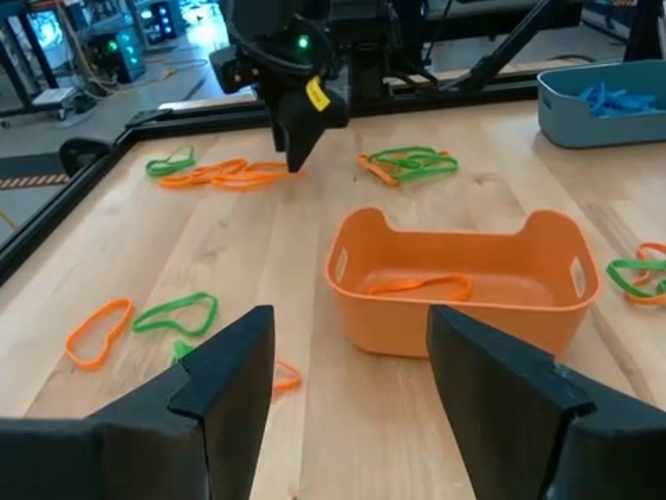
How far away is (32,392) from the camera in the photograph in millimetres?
298

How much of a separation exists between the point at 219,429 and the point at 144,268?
0.377 m

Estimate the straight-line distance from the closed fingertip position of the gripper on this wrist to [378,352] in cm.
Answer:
18.7

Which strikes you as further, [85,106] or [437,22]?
[85,106]

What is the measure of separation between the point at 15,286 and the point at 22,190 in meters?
2.857

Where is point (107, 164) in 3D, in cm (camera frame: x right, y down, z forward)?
(-30.8, -11.7, 59.9)

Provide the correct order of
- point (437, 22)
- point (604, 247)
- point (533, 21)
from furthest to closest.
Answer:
1. point (437, 22)
2. point (533, 21)
3. point (604, 247)

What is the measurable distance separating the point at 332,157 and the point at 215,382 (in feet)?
1.651

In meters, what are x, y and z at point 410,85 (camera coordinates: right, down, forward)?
(0.114, -0.246, 0.679)

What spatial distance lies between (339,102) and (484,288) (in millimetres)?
212

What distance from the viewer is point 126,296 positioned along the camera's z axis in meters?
0.374

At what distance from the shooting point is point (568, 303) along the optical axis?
281 mm

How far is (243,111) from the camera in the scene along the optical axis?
70.1 centimetres

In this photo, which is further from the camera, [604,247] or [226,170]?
[226,170]

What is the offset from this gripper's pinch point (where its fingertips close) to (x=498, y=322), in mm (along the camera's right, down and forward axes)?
(84, 19, 137)

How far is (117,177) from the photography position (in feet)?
1.895

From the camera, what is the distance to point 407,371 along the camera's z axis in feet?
0.932

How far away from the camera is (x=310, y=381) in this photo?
285 millimetres

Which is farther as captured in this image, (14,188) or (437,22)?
(14,188)

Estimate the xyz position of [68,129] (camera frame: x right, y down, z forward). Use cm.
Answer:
(-216.9, -98.5, 357.2)

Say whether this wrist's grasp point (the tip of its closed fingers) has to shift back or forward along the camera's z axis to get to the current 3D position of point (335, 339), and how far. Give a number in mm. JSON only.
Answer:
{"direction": "forward", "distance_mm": 202}

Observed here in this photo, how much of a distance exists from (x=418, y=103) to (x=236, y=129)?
0.268 meters

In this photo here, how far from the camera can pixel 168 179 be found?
21.48 inches

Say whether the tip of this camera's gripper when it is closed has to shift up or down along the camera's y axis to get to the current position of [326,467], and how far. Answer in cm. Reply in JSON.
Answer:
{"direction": "down", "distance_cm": 9.6}

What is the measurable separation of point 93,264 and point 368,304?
0.976 feet

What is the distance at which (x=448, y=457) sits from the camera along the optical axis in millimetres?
236

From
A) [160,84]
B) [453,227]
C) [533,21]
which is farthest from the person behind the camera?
[160,84]
